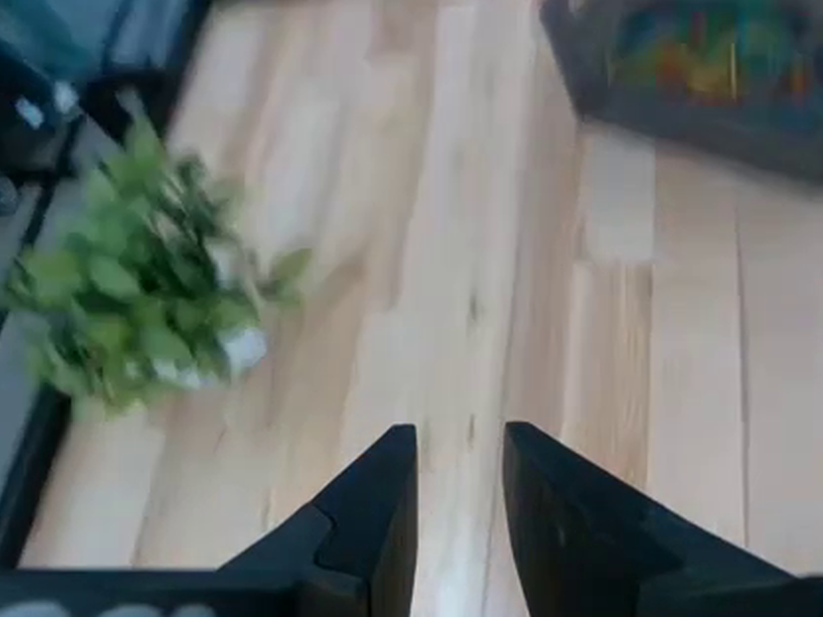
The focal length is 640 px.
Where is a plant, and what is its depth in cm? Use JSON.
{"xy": [119, 308], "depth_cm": 31.1}
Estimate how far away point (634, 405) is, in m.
0.339
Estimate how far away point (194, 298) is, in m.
0.351
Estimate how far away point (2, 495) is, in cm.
44.7
